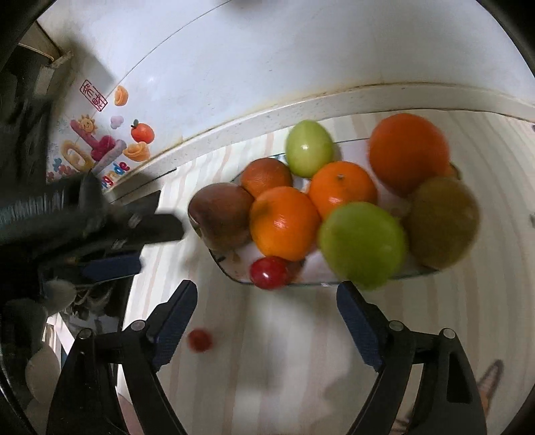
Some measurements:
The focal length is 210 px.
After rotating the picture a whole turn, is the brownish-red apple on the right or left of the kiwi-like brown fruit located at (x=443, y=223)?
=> left
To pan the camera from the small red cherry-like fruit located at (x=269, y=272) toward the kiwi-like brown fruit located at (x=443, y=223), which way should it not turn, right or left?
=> left
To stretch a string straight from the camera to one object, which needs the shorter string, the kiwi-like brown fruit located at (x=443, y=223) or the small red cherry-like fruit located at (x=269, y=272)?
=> the kiwi-like brown fruit
